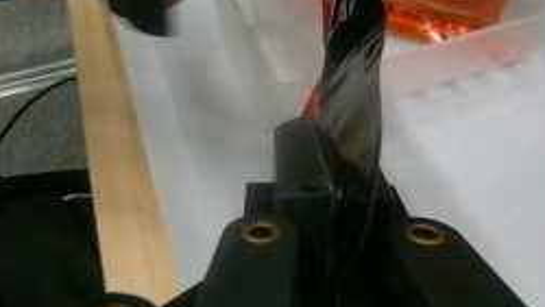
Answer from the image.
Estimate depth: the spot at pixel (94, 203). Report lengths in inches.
The spot at pixel (94, 203) sits about 12 inches away.
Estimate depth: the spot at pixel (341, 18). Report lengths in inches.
The spot at pixel (341, 18) sits about 4 inches away.
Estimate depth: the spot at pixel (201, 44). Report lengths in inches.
The spot at pixel (201, 44) sits about 15 inches away.
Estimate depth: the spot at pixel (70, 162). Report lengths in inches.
The spot at pixel (70, 162) sits about 45 inches away.
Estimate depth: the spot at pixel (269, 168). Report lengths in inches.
The spot at pixel (269, 168) sits about 12 inches away.
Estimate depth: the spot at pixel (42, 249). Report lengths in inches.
The spot at pixel (42, 249) sits about 13 inches away.
